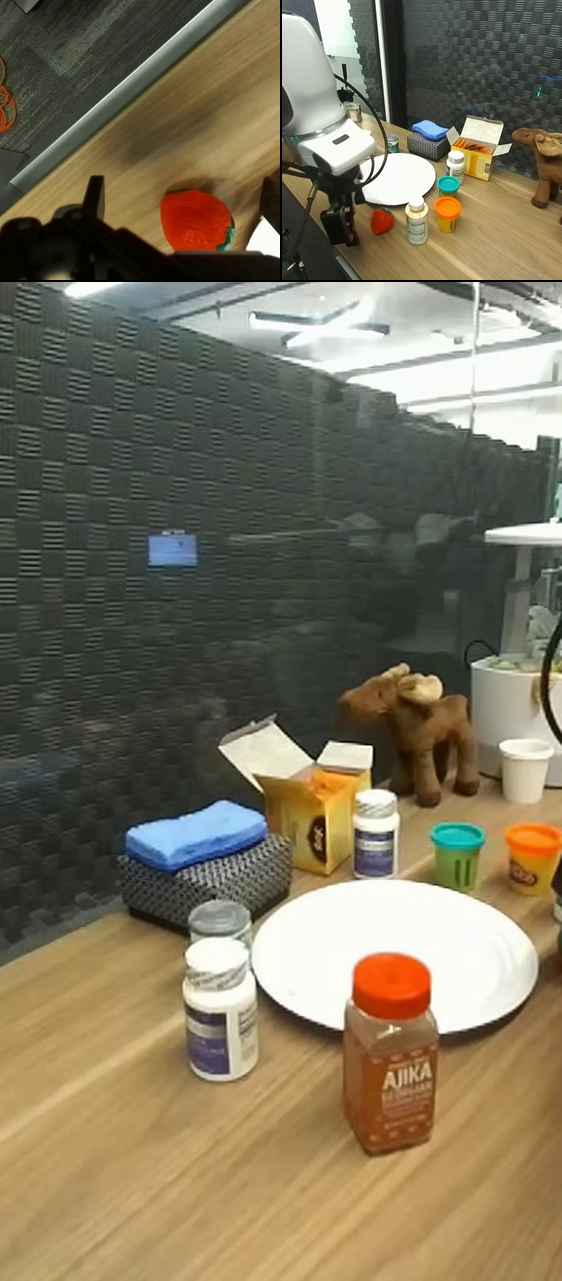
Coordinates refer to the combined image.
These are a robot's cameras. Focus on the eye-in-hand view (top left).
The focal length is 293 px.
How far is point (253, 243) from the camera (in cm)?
20.7
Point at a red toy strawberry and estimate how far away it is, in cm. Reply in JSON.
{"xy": [195, 220], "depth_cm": 18.2}
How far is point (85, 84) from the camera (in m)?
1.223
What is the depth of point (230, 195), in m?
0.214
